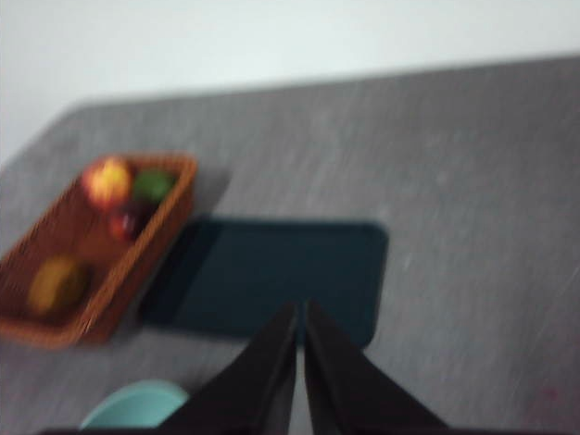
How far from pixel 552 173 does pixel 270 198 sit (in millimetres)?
336

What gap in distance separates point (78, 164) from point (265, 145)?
36.6 cm

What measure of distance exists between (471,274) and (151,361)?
1.098ft

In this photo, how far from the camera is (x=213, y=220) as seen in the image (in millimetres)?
554

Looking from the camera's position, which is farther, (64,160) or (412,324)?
(64,160)

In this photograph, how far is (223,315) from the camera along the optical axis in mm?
448

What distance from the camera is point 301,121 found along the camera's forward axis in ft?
2.20

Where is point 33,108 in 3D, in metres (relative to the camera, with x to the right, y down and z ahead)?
(-0.622, -0.265, 1.031)

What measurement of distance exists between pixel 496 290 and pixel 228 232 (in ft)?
1.02

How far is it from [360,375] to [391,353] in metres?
0.32

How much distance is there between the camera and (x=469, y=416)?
326mm

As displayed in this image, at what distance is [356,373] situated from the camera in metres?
0.08

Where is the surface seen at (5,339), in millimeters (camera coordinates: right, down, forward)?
(-345, 148, 515)

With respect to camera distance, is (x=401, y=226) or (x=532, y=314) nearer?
(x=532, y=314)

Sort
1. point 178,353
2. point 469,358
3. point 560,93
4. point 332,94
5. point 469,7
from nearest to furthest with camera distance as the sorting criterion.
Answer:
point 469,358, point 178,353, point 560,93, point 469,7, point 332,94

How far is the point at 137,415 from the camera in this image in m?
0.37

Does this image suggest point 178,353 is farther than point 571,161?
No

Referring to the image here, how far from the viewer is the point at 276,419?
8.6 centimetres

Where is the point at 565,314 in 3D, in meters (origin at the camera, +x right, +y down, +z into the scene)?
(0.238, 0.084, 0.358)

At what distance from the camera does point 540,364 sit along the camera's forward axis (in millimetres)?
336

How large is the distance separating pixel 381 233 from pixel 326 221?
6.9cm

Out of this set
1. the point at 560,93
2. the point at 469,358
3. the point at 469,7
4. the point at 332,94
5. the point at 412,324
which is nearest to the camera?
the point at 469,358

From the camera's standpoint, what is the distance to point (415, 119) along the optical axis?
594 millimetres
